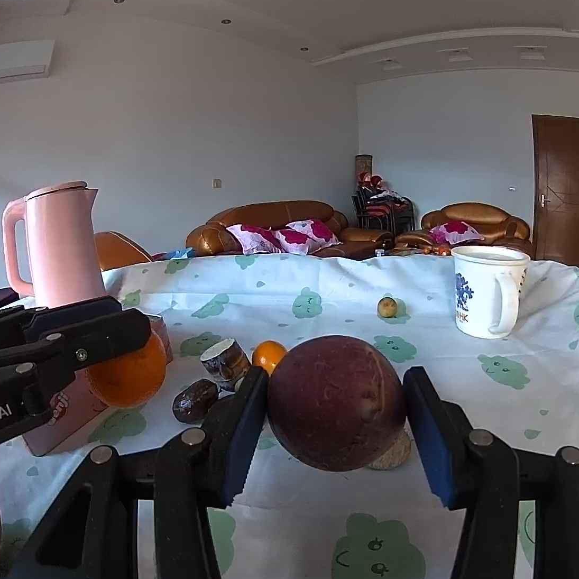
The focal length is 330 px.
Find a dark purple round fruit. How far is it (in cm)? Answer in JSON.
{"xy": [337, 403], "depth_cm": 9.3}
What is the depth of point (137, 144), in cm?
217.6
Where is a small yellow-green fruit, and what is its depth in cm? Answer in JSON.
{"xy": [387, 306], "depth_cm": 42.1}
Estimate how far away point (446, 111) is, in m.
3.792
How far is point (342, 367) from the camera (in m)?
0.100
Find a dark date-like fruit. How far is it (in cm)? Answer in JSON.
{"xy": [196, 400], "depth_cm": 21.0}
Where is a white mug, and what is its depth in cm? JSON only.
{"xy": [487, 291], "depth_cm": 33.1}
